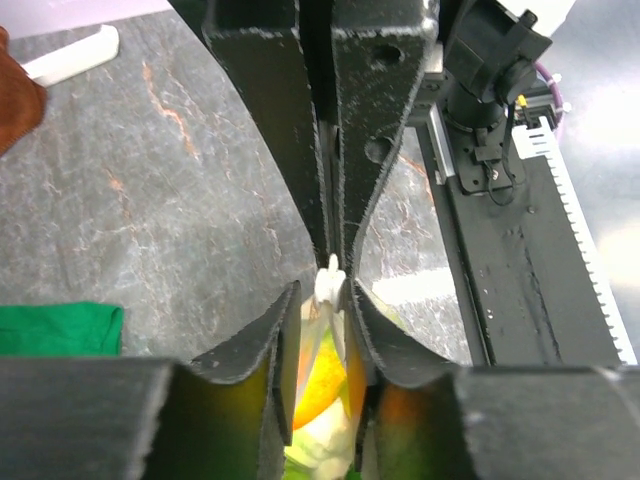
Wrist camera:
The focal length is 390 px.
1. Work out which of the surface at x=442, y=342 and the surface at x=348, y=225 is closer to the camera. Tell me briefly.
Should be the surface at x=348, y=225.
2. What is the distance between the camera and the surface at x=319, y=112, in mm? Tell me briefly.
I'd say 108 mm.
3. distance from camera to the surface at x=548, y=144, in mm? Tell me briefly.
The camera is 438 mm from the surface at x=548, y=144.
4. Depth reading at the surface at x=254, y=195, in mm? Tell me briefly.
The depth is 453 mm.
